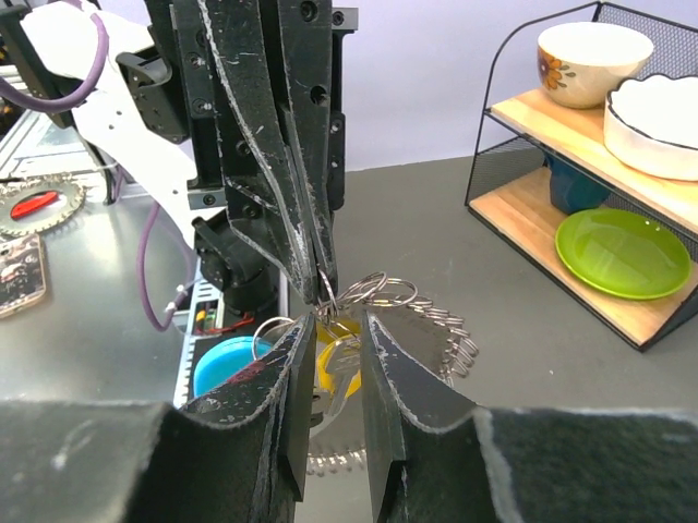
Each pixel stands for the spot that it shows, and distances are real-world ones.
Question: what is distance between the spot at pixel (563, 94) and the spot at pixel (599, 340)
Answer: About 28.4 cm

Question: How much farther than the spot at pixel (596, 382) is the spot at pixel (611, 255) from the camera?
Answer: About 7.4 cm

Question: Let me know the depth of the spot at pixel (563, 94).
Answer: About 48.4 cm

